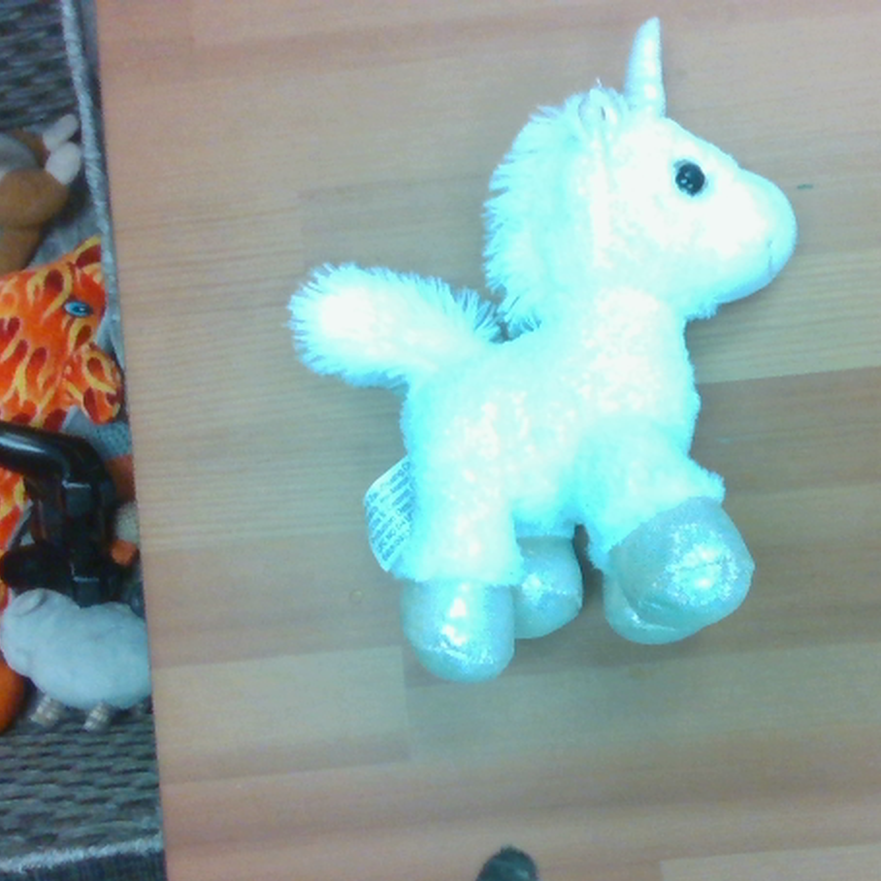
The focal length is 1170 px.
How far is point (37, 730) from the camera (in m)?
0.851
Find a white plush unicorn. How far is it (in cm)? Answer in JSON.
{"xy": [550, 412], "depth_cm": 37.2}
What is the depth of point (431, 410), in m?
0.378
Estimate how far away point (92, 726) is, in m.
0.832
